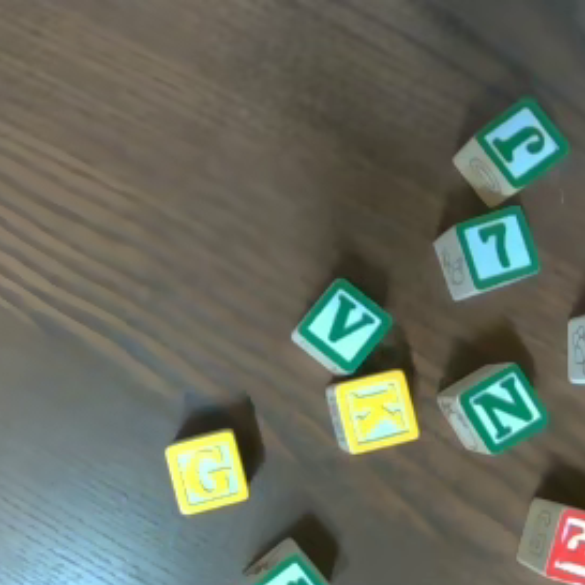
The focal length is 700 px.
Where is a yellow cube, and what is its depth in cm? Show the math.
Location: (202, 457)
Endpoints: (198, 438), (216, 509)
Size in the image = √((216 − 198)² + (509 − 438)²) = 73 px
Actual size ≈ 3.1 cm
Depth = focal length × actual size ÷ size in the image = 700 × 3.1 ÷ 73 = 29.7 cm
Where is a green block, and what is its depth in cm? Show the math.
Location: (346, 324)
Endpoints: (318, 358), (368, 296)
Size in the image = √((368 − 318)² + (358 − 296)²) = 80 px
Actual size ≈ 3.3 cm
Depth = focal length × actual size ÷ size in the image = 700 × 3.3 ÷ 80 = 28.9 cm
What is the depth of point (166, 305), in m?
0.328
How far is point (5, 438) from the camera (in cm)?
33.0
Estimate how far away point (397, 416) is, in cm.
29.2
